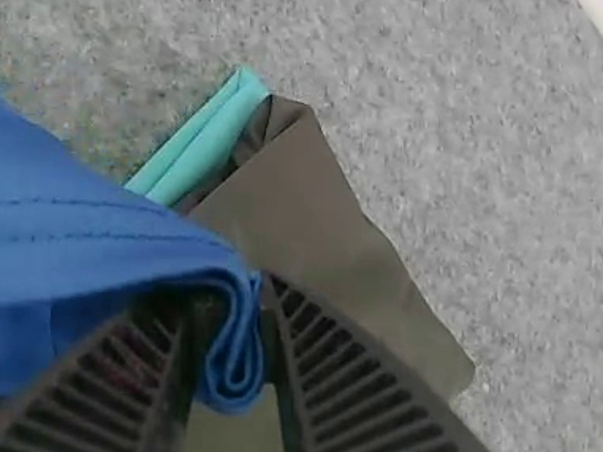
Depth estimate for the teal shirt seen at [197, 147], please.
28.1 centimetres
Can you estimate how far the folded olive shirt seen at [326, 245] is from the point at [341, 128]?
7.7 centimetres
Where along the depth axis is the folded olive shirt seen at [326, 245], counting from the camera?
29.7 centimetres
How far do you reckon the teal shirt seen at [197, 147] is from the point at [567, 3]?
32.9 centimetres
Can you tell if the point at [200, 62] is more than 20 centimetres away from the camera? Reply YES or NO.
YES
